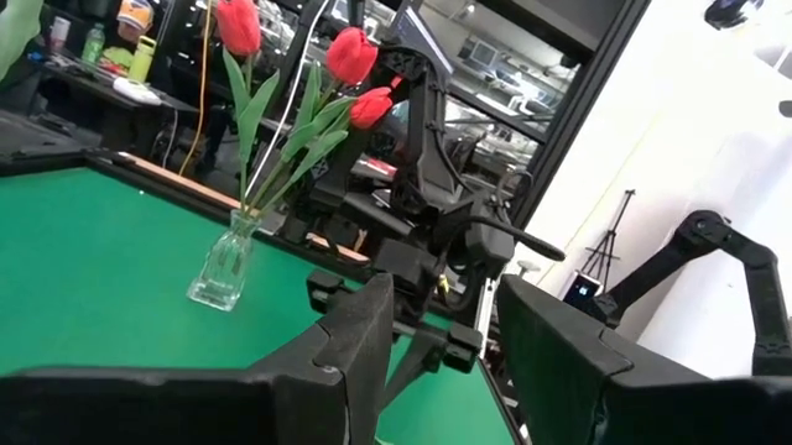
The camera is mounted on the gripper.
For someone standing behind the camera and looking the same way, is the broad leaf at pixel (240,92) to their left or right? Left.
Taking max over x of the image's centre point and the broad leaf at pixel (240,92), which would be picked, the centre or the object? The centre.
